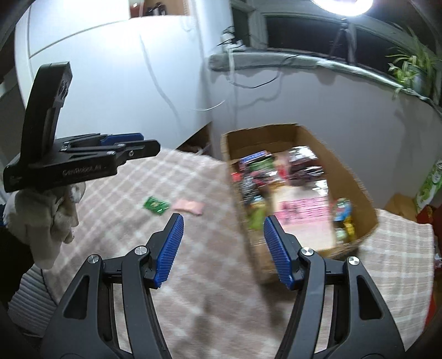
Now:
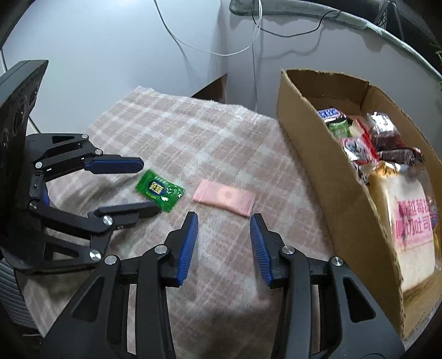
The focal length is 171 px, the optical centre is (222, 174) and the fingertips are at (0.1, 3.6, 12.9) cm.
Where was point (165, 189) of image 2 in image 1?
[159, 204]
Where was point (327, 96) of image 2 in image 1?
[261, 142]
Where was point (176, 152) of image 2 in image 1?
[167, 185]
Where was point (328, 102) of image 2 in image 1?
[260, 146]
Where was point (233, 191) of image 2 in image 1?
[193, 203]
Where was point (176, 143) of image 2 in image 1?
[167, 181]
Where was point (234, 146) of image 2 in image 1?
[198, 181]
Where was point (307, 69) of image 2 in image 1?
[241, 129]
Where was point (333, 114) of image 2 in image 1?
[259, 156]
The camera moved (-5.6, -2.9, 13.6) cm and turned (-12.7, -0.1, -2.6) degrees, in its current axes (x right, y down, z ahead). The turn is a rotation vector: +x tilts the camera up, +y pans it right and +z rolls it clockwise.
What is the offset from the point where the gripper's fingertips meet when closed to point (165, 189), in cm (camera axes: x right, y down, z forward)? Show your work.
Same point in image 1: (159, 204)
Lens distortion: too large to triangulate
Depth: about 14.5 cm
Right of the camera: about -5.0 cm
Down from the camera: about 1.3 cm
Offset = (right, down, depth) - fingertips = (-5.0, 1.3, 14.5) - (0.1, 3.6, 12.9) = (-5.1, -2.3, 1.6) cm
Is that point where the fingertips would close? no
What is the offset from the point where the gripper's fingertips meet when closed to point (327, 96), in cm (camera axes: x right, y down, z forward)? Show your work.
Same point in image 1: (261, 142)
Lens distortion: too large to triangulate
Depth: about 17.8 cm
Right of the camera: about 14.0 cm
Down from the camera: about -10.4 cm
Offset = (right, down, depth) - fingertips = (14.0, -10.4, 17.8) - (0.1, 3.6, 12.9) = (13.9, -14.0, 4.9) cm
Is that point where the fingertips would close? no
